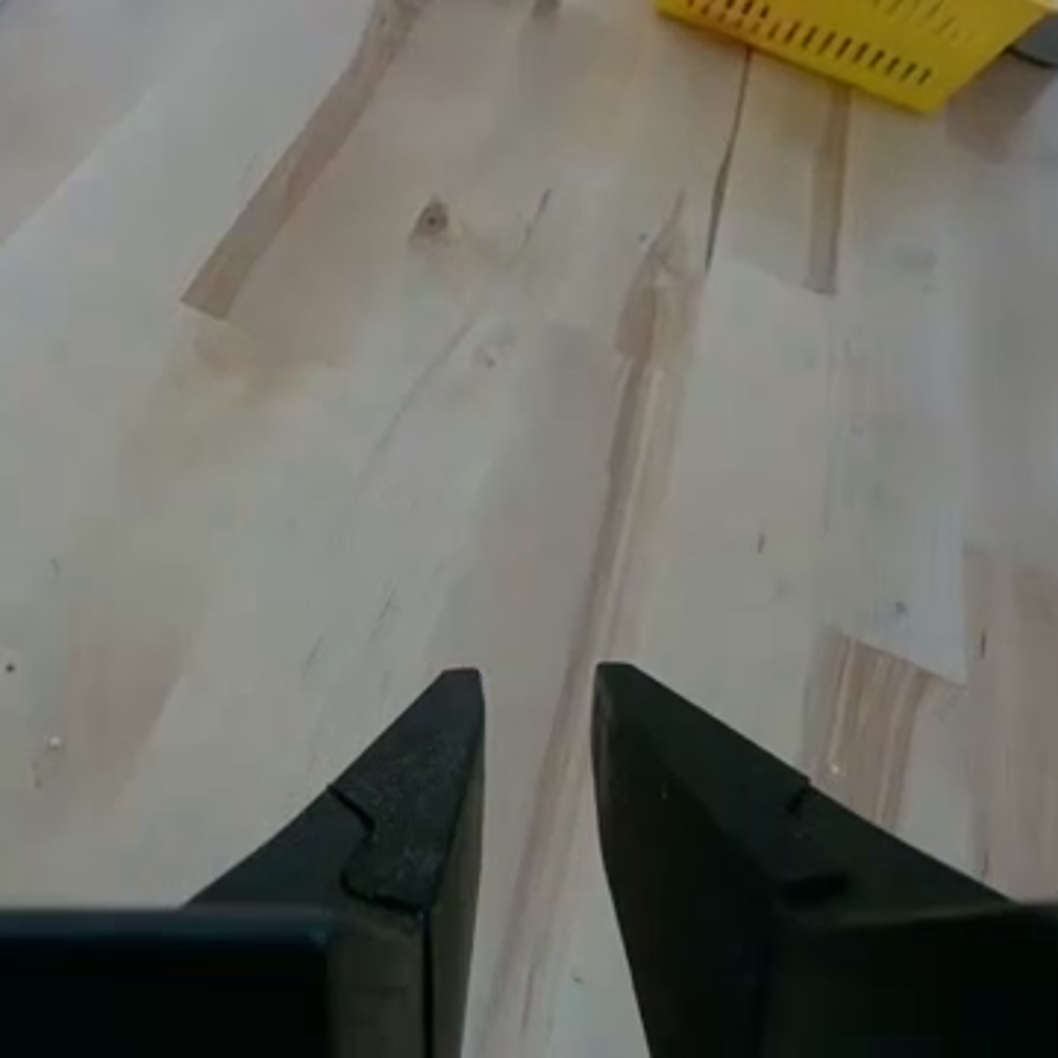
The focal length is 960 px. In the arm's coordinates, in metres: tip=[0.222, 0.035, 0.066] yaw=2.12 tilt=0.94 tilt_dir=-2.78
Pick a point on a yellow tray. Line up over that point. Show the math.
Yellow tray: pixel (897, 45)
Going straight down, the gripper lands at: (400, 874)
Offset right in the picture: about 0.187 m
Offset up in the picture: about 0.319 m
Picture right, in the arm's axes = (cos(yaw), sin(yaw)) = (cos(2.12), sin(2.12)) = (-0.522, 0.853)
Picture up, in the arm's axes = (-sin(yaw), cos(yaw)) = (-0.853, -0.522)
Move = offset right * picture right + offset up * picture up = 0.187 * (-0.522, 0.853) + 0.319 * (-0.853, -0.522) = (-0.370, -0.007) m
Goal = tip + move = (0.222, 0.035) + (-0.370, -0.007) = (-0.148, 0.028) m
Length of the move = sqrt((-0.370)^2 + (-0.007)^2) = 0.370 m
Lined up before moving (within 0.02 m)? 0.370 >= 0.02, so no
